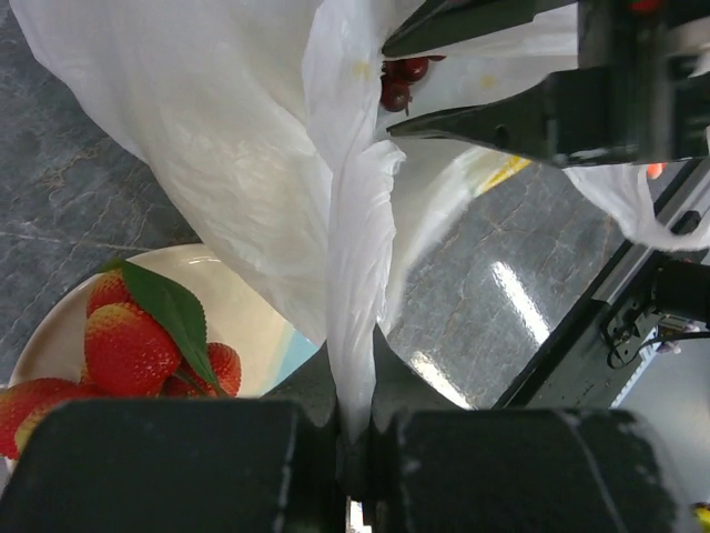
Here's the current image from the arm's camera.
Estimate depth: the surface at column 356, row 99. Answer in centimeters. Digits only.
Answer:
13.9
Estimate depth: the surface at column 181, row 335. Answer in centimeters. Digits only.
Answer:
18.0
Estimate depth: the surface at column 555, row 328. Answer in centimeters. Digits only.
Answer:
45.1
